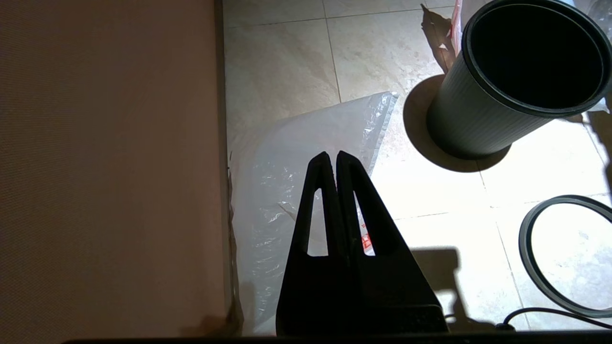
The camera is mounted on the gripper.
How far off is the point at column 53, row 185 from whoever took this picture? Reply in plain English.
The depth of the point at column 53, row 185 is 19.9 centimetres.
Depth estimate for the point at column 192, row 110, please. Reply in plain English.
The point at column 192, row 110 appears at a camera distance of 52.3 centimetres.
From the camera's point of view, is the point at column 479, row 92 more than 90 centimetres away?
no
